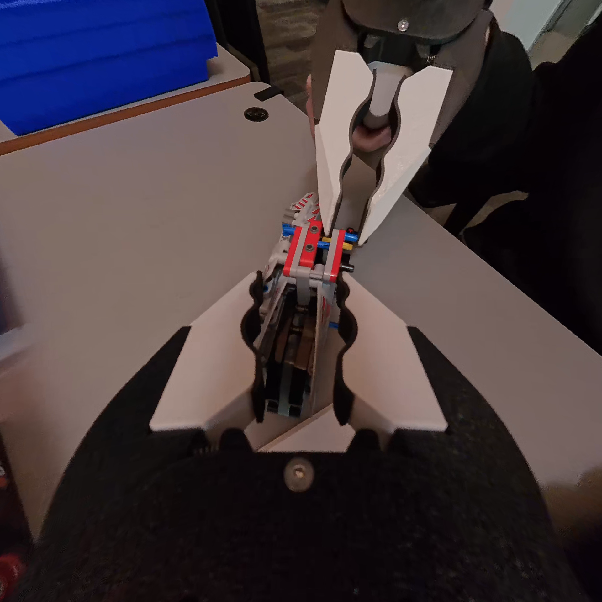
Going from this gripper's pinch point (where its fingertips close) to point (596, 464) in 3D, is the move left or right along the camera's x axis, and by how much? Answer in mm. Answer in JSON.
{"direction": "right", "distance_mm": 235}

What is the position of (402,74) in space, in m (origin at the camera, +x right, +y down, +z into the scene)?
(0.064, -0.143, 0.160)

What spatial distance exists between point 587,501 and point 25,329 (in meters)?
0.46

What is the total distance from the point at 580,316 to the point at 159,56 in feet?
1.90

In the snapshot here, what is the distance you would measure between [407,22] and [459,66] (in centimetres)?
3.6

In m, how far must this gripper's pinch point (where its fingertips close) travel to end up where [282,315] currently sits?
0.03

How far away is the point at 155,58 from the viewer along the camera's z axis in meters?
0.33

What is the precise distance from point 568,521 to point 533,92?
38.6 centimetres

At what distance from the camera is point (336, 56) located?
145mm

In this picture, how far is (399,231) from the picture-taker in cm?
29.2

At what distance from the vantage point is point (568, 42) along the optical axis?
2.26 metres

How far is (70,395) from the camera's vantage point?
0.19 meters

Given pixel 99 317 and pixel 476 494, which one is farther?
pixel 99 317

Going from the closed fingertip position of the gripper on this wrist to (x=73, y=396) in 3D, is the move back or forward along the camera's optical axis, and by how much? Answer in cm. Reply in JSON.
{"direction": "forward", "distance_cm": 3.9}

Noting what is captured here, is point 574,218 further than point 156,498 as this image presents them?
Yes

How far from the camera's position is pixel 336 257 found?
155 millimetres

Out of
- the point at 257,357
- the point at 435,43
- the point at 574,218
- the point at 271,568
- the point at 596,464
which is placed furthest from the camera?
the point at 574,218

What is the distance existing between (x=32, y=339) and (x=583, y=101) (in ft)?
1.78

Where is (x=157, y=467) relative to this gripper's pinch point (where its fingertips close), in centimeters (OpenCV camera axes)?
(-3.1, 5.0, -9.8)

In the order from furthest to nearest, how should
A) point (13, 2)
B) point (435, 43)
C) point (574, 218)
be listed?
point (13, 2), point (574, 218), point (435, 43)

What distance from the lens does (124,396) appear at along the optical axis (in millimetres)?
69

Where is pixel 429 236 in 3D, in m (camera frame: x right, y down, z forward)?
(0.149, -0.074, 0.292)

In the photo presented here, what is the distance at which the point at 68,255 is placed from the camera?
9.57 inches

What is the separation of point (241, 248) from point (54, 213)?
0.649 feet

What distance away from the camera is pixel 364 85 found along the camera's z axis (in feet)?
0.48

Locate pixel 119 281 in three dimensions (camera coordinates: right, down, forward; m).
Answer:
(-0.169, -0.018, 0.236)
